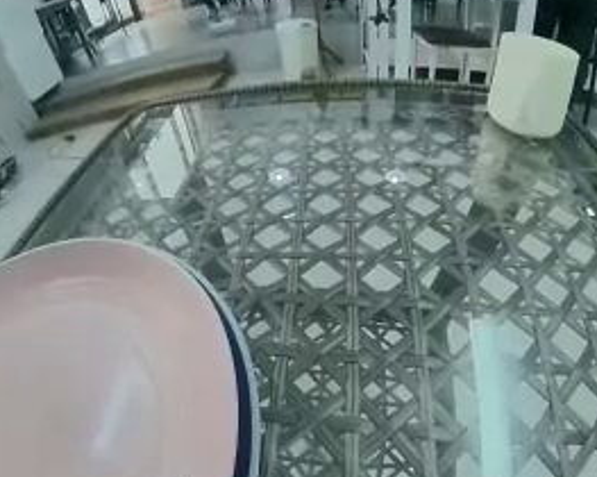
**Question:** For this image, is the point at (x=482, y=394) less than 34 cm away from the camera? Reply YES or NO.
**Answer:** YES

**Question:** Need the closer of the point at (x=305, y=339) and the point at (x=103, y=473) to the camera.
**Answer:** When the point at (x=305, y=339) and the point at (x=103, y=473) are compared by distance to the camera, the closer is the point at (x=103, y=473).

**Question:** Is it the case that the point at (x=307, y=380) lies farther from the camera than the point at (x=71, y=298)? Reply YES or NO.
**Answer:** YES

**Question:** Quick one: the point at (x=35, y=28) nearer the lens than the point at (x=477, y=157)? Reply YES or NO.
**Answer:** NO

